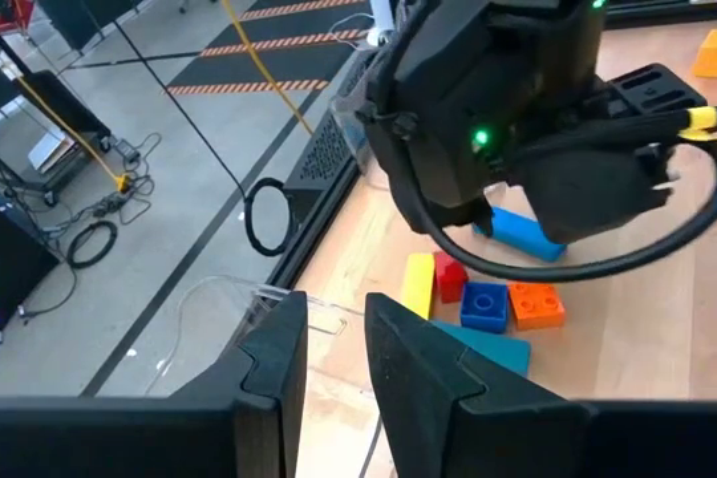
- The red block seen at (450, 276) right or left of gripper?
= right
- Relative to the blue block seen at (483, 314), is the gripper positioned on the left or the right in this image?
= left
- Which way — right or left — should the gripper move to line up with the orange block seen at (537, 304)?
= right
